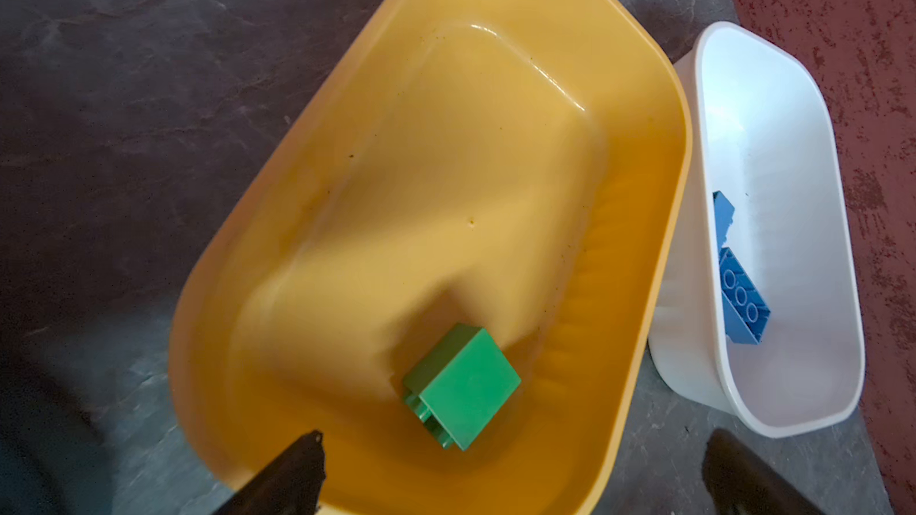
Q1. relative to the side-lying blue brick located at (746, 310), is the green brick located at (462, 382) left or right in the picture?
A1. left

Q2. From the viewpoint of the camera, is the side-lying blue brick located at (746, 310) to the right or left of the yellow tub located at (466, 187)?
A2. right

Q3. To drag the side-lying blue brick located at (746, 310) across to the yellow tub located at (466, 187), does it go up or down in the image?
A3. up

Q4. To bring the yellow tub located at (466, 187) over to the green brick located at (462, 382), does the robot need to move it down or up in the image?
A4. down

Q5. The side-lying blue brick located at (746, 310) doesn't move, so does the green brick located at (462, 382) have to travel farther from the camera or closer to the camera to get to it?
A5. farther

